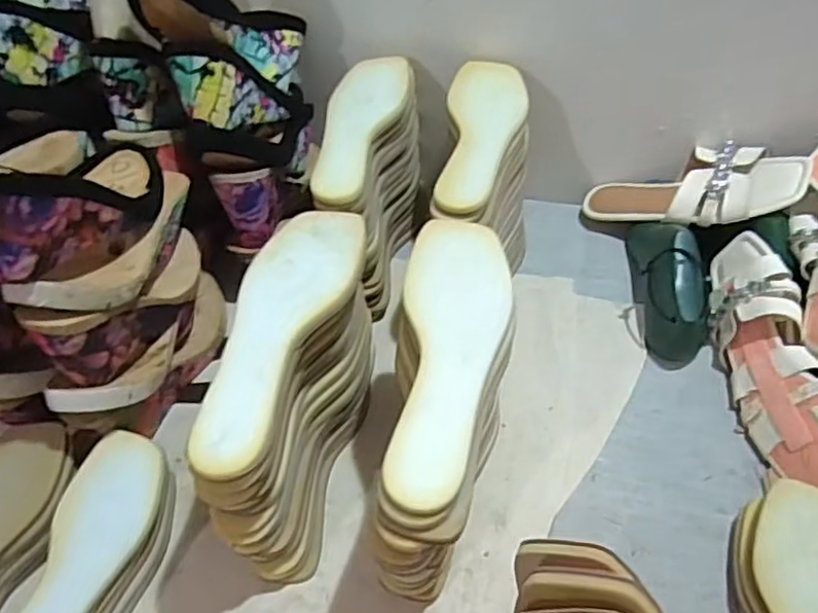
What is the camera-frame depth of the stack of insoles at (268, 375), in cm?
54.8
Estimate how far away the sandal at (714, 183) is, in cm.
73.9
